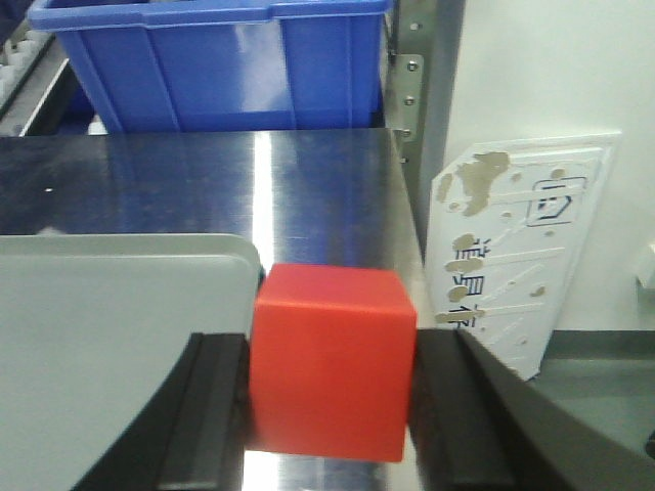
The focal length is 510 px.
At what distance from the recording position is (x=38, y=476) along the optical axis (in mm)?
280

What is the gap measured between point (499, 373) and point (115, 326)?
1.058 ft

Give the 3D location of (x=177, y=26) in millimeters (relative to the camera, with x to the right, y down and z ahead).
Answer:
(-147, -197, 495)

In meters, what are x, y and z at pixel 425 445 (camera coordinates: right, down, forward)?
(0.017, 0.039, 0.092)

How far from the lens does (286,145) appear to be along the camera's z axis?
1.794ft

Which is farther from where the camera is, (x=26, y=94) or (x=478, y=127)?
(x=478, y=127)

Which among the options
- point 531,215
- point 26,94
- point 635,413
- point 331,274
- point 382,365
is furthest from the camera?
point 635,413

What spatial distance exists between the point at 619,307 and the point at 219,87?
38.55 inches

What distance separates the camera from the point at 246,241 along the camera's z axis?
0.397m

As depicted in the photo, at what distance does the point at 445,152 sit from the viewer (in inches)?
32.92

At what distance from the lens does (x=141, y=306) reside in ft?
1.207

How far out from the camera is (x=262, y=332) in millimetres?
99

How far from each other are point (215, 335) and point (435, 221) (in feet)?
2.679

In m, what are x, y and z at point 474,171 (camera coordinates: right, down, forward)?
(0.242, -0.095, 0.844)

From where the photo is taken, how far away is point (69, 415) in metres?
0.305

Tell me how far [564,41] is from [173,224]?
2.011 ft

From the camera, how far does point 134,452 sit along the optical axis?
7.4 cm

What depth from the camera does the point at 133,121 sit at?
23.03 inches

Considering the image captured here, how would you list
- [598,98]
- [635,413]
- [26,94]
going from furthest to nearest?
[635,413], [598,98], [26,94]

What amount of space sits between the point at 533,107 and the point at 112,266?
0.667 m

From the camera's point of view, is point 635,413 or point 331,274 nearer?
point 331,274

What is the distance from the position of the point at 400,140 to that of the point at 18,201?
0.395m

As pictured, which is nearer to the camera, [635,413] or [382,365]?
[382,365]
